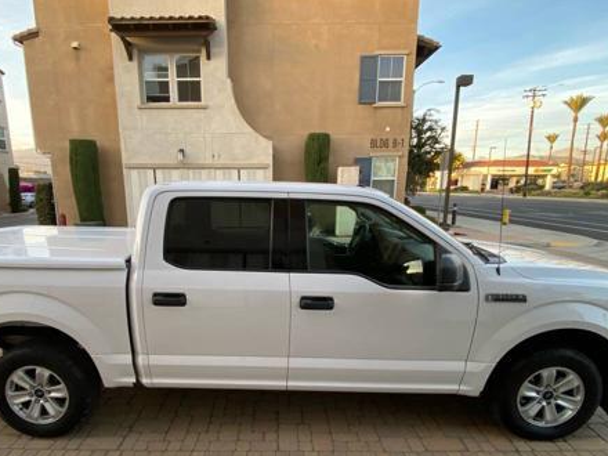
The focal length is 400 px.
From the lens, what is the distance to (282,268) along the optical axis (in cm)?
283

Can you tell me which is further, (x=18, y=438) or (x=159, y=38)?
(x=159, y=38)

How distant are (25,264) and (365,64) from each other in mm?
12041

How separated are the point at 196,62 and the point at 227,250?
419 inches

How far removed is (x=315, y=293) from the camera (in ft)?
9.10

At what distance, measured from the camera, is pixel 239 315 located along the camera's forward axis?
2746 millimetres

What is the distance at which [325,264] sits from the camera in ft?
9.59

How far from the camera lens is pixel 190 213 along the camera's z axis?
9.31 ft

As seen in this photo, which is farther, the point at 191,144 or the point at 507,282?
the point at 191,144

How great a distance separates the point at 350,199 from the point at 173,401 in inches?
92.4

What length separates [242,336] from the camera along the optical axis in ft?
9.12

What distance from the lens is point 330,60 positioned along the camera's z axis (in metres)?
12.8

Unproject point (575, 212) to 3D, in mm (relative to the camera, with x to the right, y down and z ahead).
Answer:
(17832, -899, 28562)

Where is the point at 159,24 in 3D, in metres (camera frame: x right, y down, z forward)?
(-3.90, -5.40, 10.90)

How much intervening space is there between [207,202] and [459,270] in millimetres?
1828

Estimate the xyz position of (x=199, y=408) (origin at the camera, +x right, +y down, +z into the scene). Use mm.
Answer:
(-913, 1574, 3301)

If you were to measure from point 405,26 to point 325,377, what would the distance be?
1243 centimetres

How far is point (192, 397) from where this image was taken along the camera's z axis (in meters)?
3.47

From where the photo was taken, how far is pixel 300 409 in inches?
132

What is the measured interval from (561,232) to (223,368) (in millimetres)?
17776
